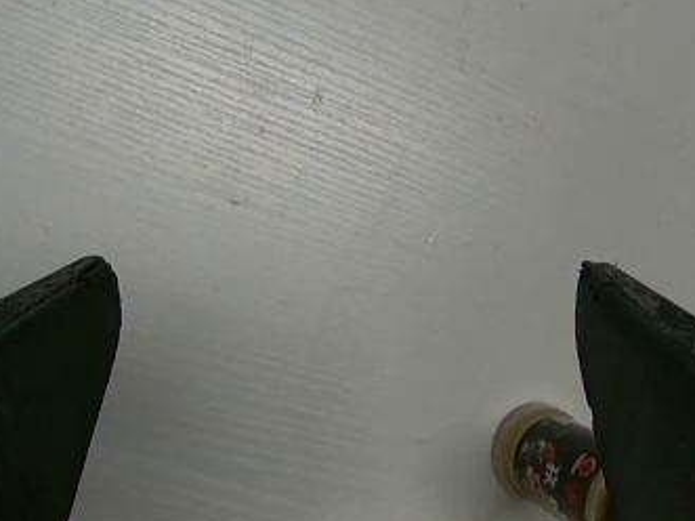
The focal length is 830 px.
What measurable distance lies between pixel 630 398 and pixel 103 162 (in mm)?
227

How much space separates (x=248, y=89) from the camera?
0.309 metres

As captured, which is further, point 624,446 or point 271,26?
point 271,26

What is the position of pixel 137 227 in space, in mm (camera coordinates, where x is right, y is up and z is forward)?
(-76, 12, 302)

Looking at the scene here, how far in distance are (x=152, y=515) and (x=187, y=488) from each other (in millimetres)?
16

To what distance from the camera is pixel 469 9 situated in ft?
1.089

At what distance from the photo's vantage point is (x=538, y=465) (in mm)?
321

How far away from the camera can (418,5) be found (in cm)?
32.5

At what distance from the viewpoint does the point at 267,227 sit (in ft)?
1.035

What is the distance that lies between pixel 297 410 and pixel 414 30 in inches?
6.18

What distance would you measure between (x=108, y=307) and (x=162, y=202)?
159 millimetres

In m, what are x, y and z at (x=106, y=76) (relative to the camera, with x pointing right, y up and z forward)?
(-0.087, 0.066, 0.294)

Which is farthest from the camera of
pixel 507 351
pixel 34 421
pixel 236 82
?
pixel 507 351

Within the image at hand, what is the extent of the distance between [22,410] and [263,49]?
220mm

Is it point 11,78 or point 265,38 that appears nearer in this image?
point 11,78

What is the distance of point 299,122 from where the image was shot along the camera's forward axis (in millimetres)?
316

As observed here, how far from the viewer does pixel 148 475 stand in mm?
311

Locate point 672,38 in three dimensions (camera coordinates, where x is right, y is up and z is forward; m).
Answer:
(0.148, 0.101, 0.362)

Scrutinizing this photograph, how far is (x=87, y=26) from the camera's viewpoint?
0.290 metres

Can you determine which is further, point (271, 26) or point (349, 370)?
point (349, 370)

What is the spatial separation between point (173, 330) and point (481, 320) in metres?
0.125

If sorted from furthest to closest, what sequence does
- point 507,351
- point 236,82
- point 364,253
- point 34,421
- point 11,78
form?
1. point 507,351
2. point 364,253
3. point 236,82
4. point 11,78
5. point 34,421

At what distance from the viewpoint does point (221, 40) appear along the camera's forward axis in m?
0.304
